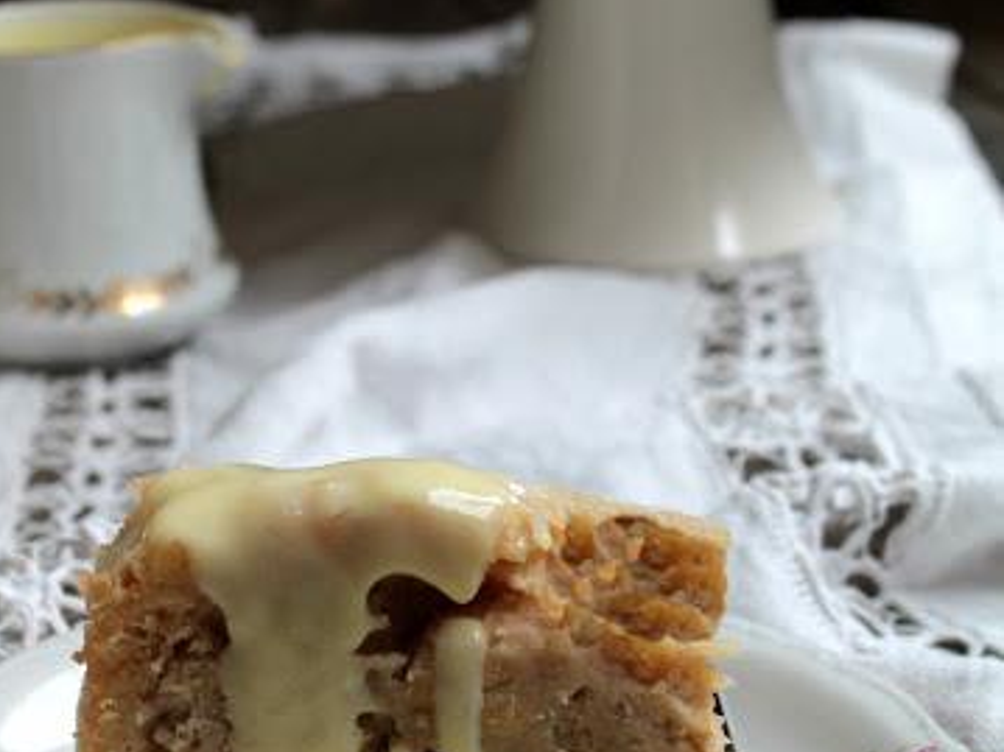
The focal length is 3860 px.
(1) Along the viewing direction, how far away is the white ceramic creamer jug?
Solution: 93.8 cm
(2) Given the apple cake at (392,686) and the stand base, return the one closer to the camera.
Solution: the apple cake
